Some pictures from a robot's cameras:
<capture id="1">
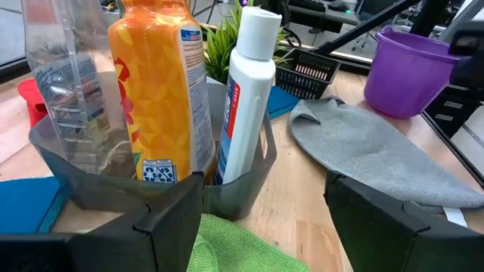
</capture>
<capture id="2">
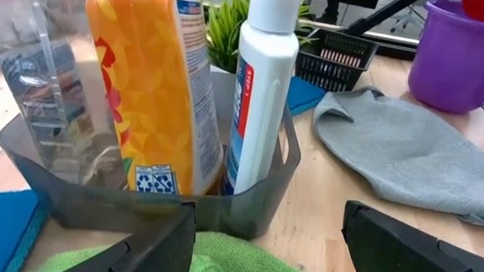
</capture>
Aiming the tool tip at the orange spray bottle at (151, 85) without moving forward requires three inches to the left and one inch up.
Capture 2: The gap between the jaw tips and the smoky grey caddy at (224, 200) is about four inches.
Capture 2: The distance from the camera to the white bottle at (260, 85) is six inches.
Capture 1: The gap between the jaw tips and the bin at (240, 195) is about four inches.
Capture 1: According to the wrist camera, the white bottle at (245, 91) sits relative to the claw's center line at one inch up.
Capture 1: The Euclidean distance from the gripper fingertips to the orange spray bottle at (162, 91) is five inches.
